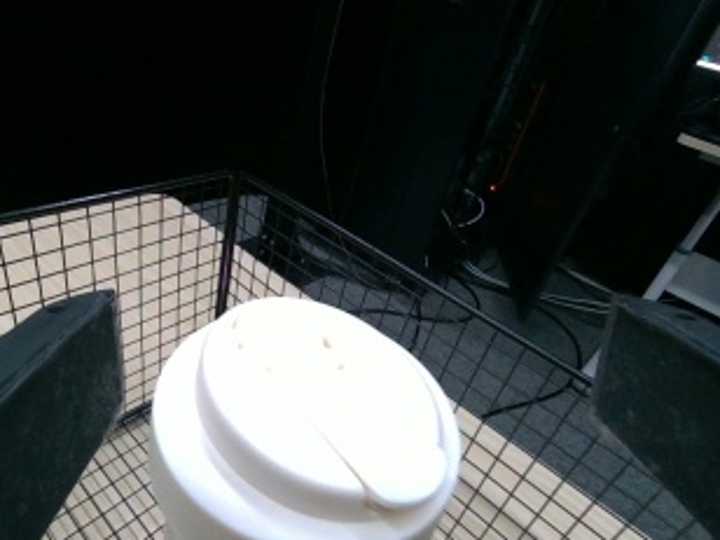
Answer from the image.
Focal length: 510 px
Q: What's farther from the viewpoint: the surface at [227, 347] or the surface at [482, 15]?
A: the surface at [482, 15]
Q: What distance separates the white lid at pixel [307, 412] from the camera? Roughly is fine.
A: 13 centimetres
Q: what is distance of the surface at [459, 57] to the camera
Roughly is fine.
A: 140 centimetres
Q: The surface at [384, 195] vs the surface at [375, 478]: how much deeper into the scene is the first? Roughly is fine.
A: 156 centimetres
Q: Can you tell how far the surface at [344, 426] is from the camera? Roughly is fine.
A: 13 centimetres
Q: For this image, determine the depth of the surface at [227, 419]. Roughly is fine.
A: 12 centimetres
